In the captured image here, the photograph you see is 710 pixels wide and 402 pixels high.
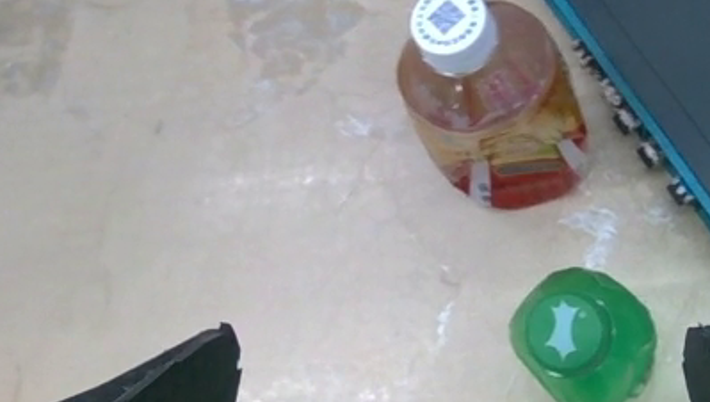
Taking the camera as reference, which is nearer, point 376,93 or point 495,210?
point 495,210

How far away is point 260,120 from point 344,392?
182mm

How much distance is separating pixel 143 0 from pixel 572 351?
431 mm

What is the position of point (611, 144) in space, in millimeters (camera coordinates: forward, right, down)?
(431, 148, -32)

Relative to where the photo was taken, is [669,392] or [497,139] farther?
[669,392]

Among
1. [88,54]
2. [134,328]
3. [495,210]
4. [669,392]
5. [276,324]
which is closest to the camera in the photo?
[669,392]

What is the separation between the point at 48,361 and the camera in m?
0.53

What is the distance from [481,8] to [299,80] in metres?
0.25

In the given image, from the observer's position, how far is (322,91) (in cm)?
50.5

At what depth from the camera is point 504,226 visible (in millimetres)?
442

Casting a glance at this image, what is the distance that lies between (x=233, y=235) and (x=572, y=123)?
0.24 m

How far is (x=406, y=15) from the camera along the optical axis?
0.50m

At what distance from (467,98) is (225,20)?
28.3 cm

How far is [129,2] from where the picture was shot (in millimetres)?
577

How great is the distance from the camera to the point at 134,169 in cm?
54.1

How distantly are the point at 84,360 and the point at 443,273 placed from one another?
23.8 centimetres

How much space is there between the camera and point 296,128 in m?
0.51

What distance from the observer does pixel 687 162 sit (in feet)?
1.22

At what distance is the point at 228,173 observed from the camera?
51.5cm

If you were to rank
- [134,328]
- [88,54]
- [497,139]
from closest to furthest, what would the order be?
[497,139]
[134,328]
[88,54]

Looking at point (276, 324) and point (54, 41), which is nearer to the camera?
point (276, 324)

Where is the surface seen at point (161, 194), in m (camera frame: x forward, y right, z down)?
(0.529, -0.124, -0.005)

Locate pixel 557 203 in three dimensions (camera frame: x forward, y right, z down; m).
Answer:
(0.434, 0.117, 0.002)
